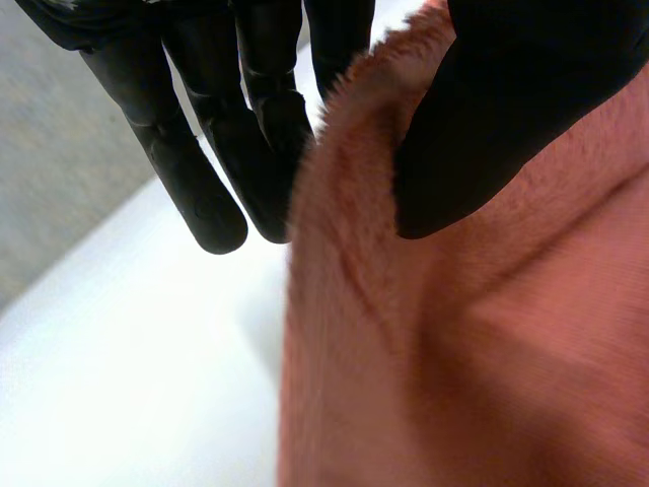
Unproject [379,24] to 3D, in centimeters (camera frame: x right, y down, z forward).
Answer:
(7.9, -32.1, 57.2)

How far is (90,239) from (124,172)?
113mm

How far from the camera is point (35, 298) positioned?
0.540m

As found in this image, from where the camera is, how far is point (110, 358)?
32.8 cm

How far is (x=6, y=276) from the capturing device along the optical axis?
57.3cm

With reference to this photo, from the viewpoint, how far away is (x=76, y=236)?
60.4 centimetres

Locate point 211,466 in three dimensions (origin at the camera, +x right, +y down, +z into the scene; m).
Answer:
(-0.064, 0.123, 0.222)

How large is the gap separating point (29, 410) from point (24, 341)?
15.2 centimetres

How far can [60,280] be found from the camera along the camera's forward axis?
1.750ft

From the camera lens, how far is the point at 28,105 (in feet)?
1.722

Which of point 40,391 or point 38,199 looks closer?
point 40,391

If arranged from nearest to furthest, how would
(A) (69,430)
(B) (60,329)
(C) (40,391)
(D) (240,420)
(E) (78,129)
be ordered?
(D) (240,420) < (A) (69,430) < (C) (40,391) < (B) (60,329) < (E) (78,129)

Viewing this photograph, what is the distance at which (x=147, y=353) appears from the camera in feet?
1.015

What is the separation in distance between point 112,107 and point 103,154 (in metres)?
0.070

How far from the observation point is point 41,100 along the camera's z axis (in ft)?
1.739

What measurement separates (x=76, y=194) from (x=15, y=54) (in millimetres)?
188

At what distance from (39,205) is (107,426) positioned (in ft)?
1.427

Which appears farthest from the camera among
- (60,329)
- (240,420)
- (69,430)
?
(60,329)

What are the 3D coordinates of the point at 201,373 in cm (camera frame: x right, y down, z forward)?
(-8.5, 8.7, 27.0)

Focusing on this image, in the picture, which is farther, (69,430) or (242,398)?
(69,430)

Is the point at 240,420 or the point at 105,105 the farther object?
the point at 105,105

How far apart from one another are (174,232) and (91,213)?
0.253 meters

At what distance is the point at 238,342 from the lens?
0.275m
